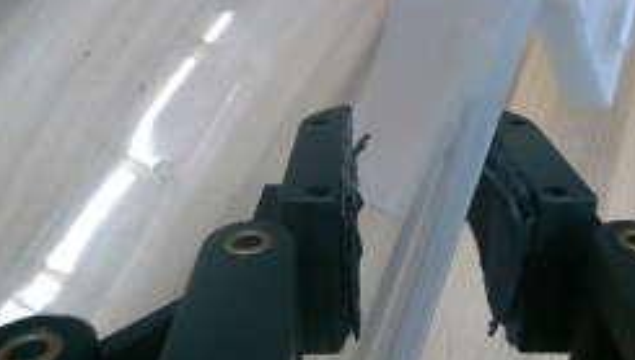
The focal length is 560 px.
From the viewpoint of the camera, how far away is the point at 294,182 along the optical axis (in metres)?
0.086

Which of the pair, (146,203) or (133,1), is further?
(133,1)

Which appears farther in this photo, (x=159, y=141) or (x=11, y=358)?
(x=159, y=141)

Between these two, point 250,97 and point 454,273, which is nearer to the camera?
point 454,273

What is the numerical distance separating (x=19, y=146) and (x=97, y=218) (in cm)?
3.6

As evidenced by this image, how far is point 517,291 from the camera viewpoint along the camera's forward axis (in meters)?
0.082

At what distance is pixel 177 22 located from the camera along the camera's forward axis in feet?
0.682

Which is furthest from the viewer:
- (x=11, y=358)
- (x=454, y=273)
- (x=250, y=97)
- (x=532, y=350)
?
(x=250, y=97)

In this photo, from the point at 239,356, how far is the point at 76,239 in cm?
13.1

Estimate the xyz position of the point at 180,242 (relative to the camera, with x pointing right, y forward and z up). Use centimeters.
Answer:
(-4.1, 17.4, -1.9)

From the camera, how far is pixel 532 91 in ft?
0.679

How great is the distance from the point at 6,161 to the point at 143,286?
0.195 feet

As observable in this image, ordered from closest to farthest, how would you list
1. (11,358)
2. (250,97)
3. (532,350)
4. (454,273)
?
(11,358), (532,350), (454,273), (250,97)

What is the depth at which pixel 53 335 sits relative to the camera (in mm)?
64

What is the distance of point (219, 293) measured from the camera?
0.067 m

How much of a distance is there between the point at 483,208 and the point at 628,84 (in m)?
0.156

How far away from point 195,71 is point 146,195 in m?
0.048

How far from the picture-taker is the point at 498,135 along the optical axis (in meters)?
0.096

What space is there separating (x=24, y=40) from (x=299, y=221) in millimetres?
162

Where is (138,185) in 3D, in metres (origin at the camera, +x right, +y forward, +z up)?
(-0.055, 0.181, -0.001)

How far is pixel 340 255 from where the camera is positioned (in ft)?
0.274

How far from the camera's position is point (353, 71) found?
20.4cm

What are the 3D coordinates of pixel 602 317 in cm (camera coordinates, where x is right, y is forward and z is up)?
(3.8, 7.1, -1.8)
